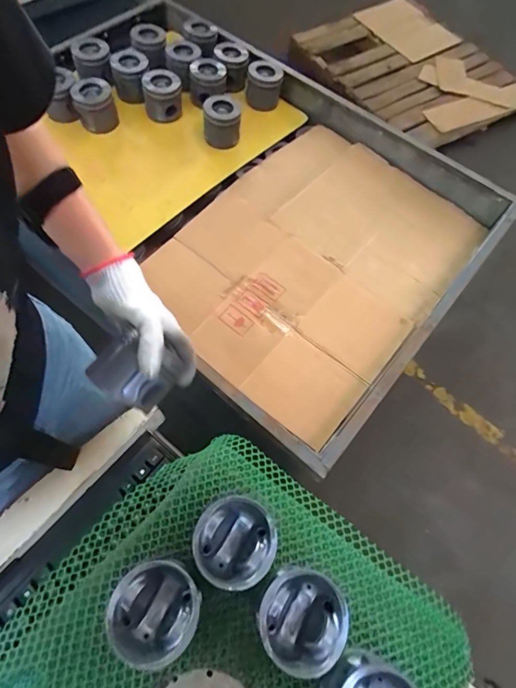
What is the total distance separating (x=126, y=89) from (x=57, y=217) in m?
0.72

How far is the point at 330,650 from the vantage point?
379 mm

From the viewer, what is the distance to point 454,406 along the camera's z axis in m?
1.36

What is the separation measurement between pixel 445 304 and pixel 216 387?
432mm

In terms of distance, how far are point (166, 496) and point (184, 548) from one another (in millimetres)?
63

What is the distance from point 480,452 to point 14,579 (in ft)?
4.25

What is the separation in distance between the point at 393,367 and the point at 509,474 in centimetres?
91.2

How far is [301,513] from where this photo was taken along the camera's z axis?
1.628 ft

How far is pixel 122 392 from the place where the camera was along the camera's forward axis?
1.372 ft

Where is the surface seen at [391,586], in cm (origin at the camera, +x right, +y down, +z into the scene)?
(15.4, 28.0, 46.4)

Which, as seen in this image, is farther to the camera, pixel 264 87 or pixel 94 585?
pixel 264 87

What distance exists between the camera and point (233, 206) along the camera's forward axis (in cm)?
85.9

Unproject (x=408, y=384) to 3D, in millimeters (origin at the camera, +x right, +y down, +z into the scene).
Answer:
(524, 143, 1400)

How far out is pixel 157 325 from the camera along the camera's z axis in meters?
0.42

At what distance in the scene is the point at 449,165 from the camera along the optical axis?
0.88 meters

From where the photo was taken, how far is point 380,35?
206.7cm

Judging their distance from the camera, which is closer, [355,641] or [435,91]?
[355,641]

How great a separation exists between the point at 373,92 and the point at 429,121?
1.207ft

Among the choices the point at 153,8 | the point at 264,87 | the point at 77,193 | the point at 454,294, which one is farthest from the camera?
the point at 153,8

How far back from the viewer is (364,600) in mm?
457

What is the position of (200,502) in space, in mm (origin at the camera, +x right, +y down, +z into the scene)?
(-70, 193, 488)

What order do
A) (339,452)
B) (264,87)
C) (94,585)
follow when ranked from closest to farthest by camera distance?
(94,585) → (339,452) → (264,87)

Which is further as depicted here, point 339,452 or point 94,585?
point 339,452
